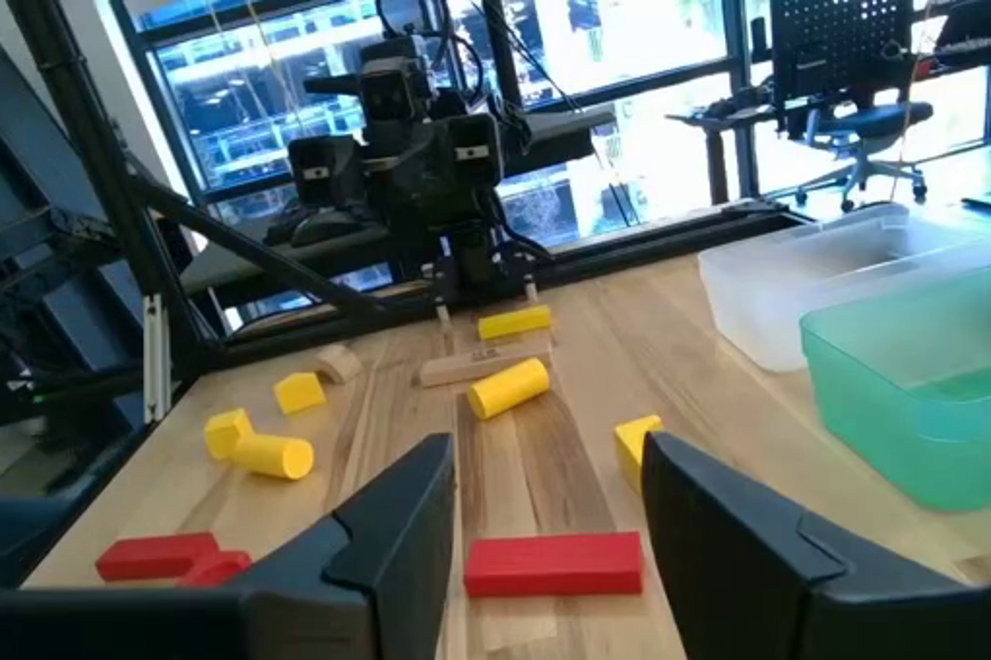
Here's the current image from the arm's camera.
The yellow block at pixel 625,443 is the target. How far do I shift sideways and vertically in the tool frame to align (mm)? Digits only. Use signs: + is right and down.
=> +64, +126
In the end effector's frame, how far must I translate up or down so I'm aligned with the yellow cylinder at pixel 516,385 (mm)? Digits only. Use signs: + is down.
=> +142
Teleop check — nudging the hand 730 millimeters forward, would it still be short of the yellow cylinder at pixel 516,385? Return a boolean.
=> False
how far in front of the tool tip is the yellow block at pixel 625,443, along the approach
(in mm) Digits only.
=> 235
